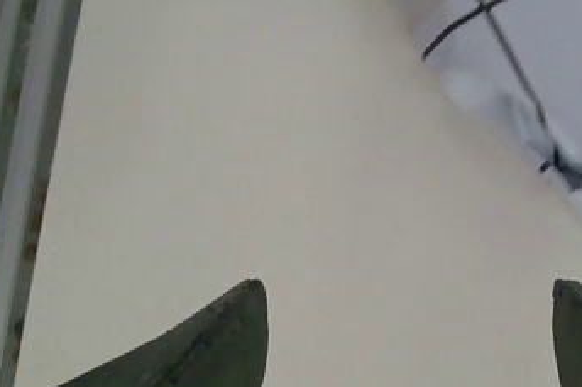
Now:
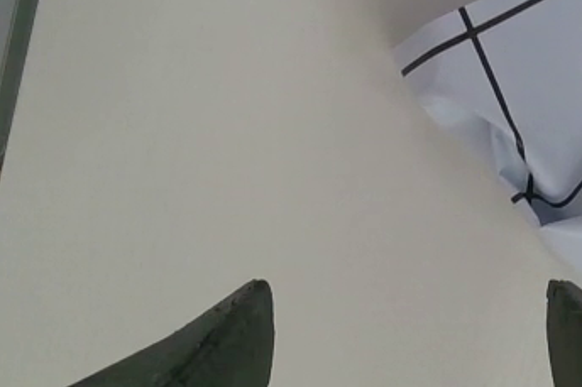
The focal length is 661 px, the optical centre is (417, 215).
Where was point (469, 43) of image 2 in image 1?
[483, 17]
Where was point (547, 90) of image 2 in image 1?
[566, 64]
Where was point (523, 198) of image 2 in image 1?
[550, 167]
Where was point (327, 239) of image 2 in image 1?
[362, 230]
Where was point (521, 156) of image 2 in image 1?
[544, 125]
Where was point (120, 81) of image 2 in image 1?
[156, 93]
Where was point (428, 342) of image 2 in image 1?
[470, 327]
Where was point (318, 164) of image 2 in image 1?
[349, 158]
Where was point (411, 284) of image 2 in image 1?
[449, 270]
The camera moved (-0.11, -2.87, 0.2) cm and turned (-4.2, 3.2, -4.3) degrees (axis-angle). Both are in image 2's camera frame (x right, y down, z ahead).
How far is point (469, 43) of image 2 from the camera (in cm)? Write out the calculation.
Same point in image 1: (483, 17)
Lens distortion: small
Without the rotation = (483, 17) rotated by (4.2, -3.2, 4.3) degrees = (464, -32)
Disparity in y = -32 - 43 = -75 px
Pixels from centre = -32 - 215 = -247 px
Depth = (focal length * move down - pixels from centre * move ahead) / disparity = (661 * (-2.87) - (-247) * 0.2) / (-75) = (-1897.07 - (-49.4)) / (-75) = -1847.67 / (-75) = 24.6 cm
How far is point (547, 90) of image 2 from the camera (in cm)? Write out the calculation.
Same point in image 1: (566, 64)
Lens distortion: small
Without the rotation = (566, 64) rotated by (4.2, -3.2, 4.3) degrees = (543, 25)
Disparity in y = 25 - 90 = -65 px
Pixels from centre = 25 - 215 = -190 px
Depth = (focal length * move down - pixels from centre * move ahead) / disparity = (661 * (-2.87) - (-190) * 0.2) / (-65) = (-1897.07 - (-38)) / (-65) = -1859.07 / (-65) = 28.6 cm
